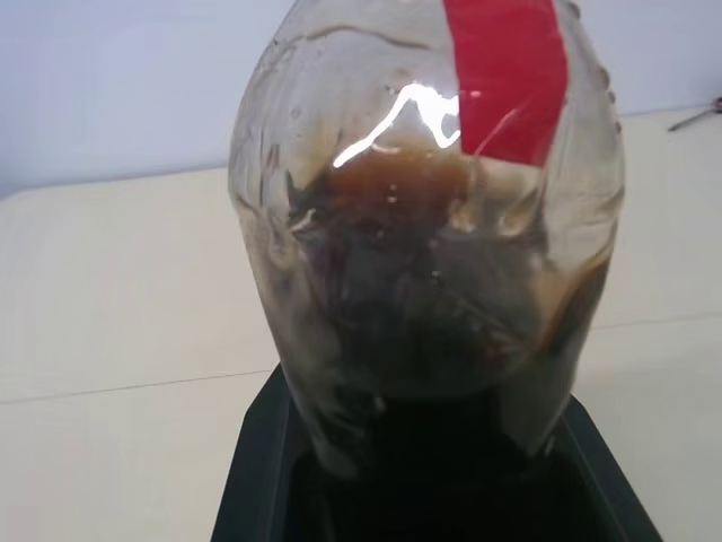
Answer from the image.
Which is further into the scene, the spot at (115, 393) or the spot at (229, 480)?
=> The spot at (115, 393)
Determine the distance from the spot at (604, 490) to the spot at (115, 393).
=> About 216 millimetres
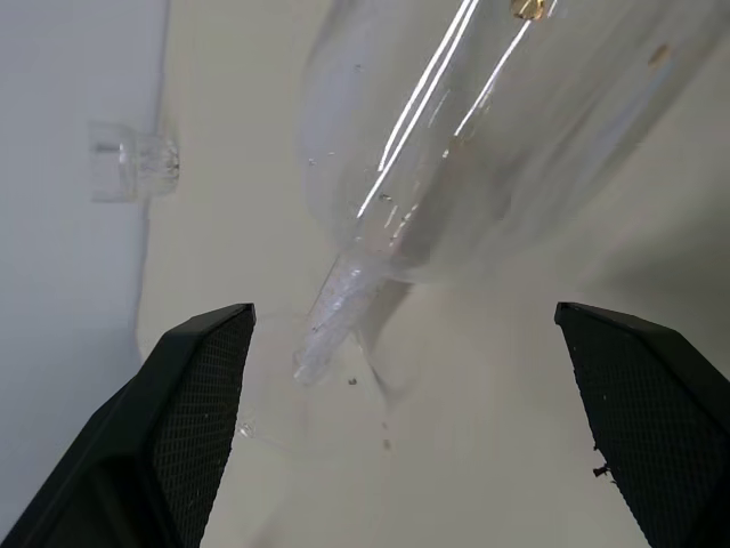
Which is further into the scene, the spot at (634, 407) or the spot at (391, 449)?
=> The spot at (391, 449)
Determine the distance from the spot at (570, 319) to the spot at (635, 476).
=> About 34 millimetres
